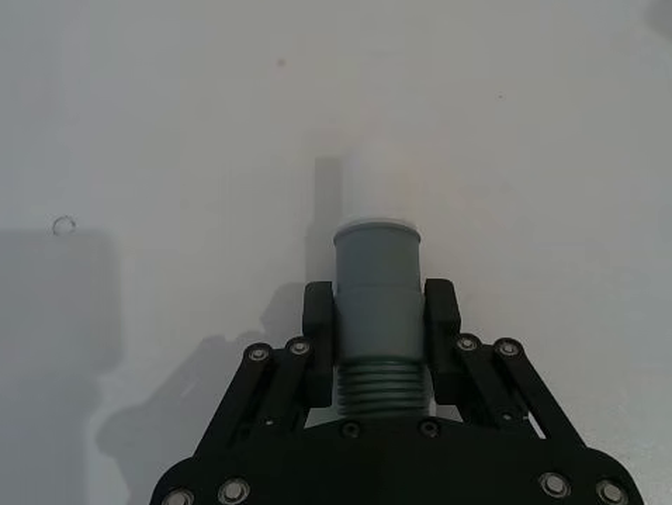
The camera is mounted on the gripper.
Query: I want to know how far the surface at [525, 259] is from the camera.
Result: 17.6 centimetres, roughly.
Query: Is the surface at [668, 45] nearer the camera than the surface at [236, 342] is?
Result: No
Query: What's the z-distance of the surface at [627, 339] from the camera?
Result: It's roughly 16.9 centimetres from the lens.
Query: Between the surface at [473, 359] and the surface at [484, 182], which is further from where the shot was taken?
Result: It would be the surface at [484, 182].
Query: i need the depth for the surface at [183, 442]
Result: Maybe 16.4 centimetres.
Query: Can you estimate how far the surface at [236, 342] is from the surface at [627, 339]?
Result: 12.1 centimetres
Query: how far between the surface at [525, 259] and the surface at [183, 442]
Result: approx 11.8 centimetres
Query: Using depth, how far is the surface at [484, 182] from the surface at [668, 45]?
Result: About 9.6 centimetres, straight-line.
